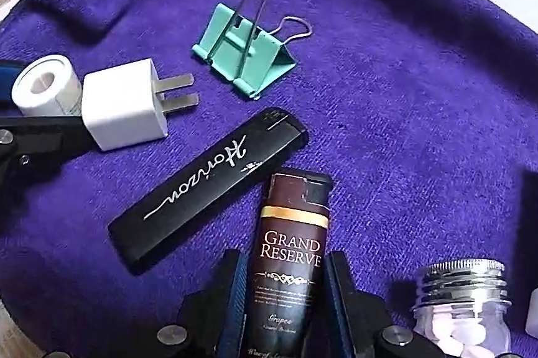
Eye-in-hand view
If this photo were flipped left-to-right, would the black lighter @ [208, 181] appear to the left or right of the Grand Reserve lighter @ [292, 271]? right
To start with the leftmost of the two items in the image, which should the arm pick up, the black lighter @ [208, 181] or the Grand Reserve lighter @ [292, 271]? the black lighter
